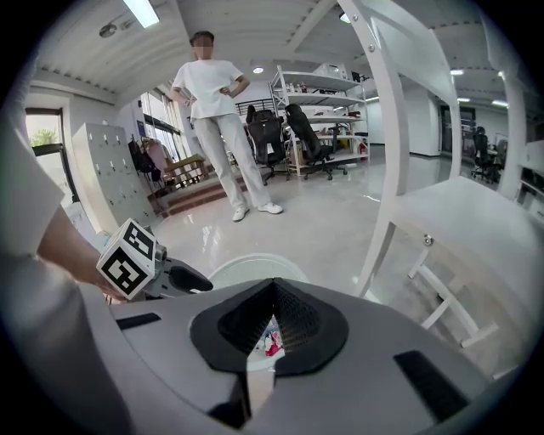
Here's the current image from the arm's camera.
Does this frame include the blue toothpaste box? No
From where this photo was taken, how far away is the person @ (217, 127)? 82.4 centimeters
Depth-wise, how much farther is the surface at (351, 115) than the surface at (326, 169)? 27.0 centimeters
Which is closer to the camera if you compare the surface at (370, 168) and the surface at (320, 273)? The surface at (320, 273)
